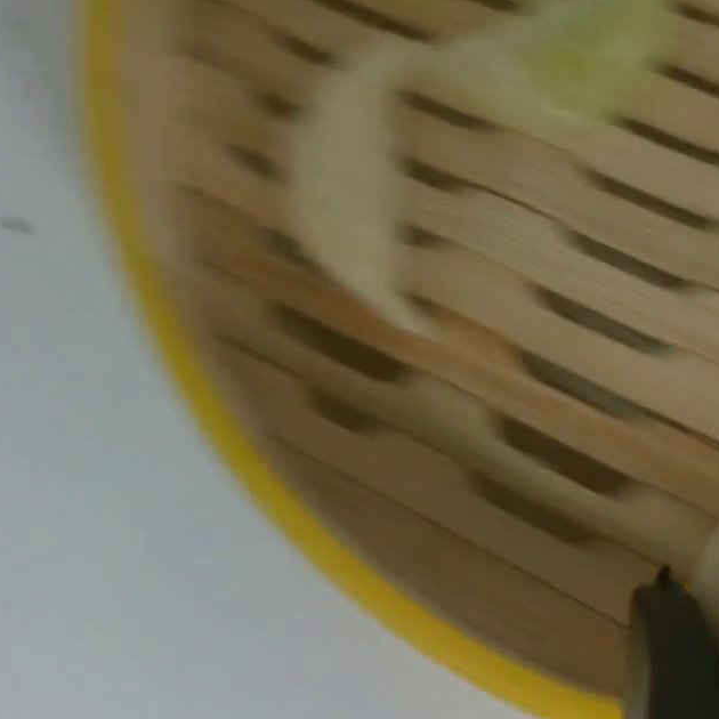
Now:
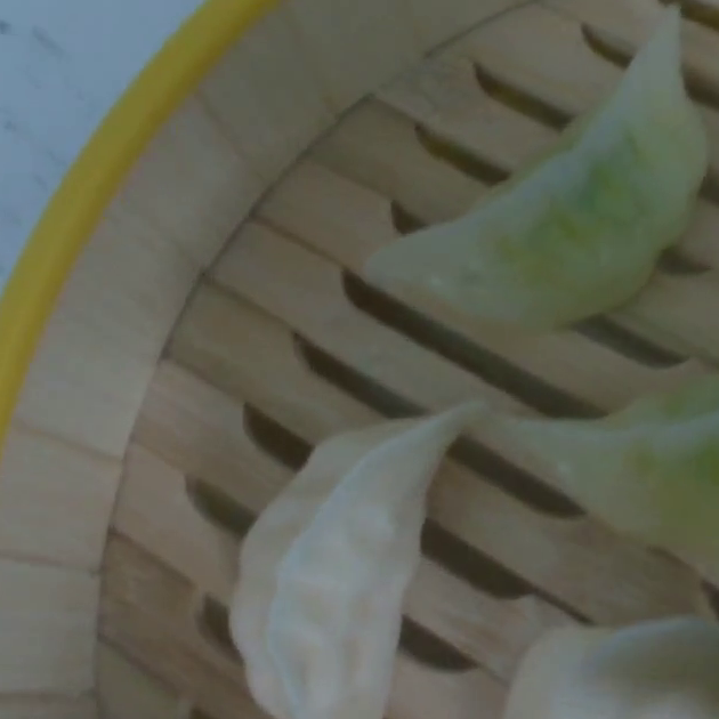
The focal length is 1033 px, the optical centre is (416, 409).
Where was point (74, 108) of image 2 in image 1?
out of view
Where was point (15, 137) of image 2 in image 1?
out of view
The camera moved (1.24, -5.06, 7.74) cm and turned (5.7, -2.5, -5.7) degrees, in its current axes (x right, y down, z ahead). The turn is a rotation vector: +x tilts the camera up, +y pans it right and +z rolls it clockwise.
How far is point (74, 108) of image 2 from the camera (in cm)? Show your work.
In image 1: out of view, so can't triangulate
Depth ≈ 21.7 cm
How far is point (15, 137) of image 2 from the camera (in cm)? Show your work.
In image 1: out of view, so can't triangulate
Depth ≈ 21.7 cm
